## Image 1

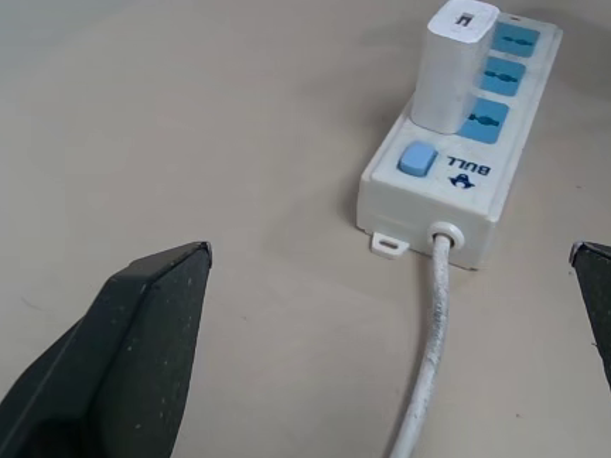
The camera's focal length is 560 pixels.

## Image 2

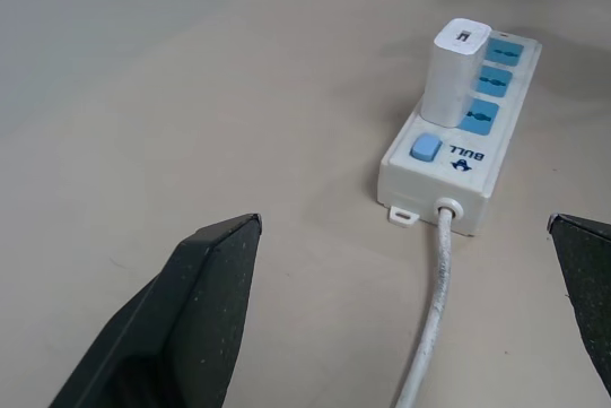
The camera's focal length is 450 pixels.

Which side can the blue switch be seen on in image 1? Right.
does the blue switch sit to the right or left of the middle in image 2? Right.
